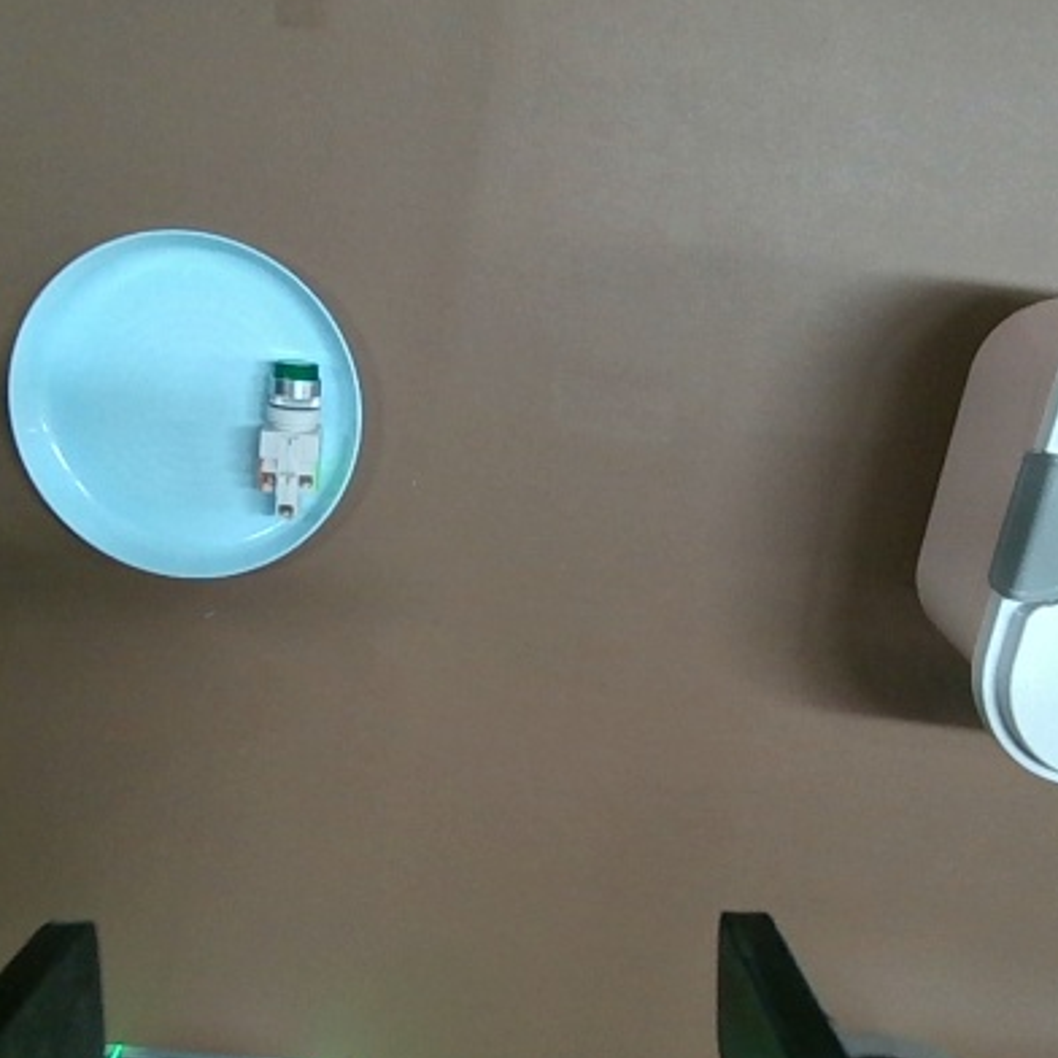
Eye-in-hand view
| the light blue plate_width | 18.6 centimetres |
| camera depth of the light blue plate | 55.7 centimetres |
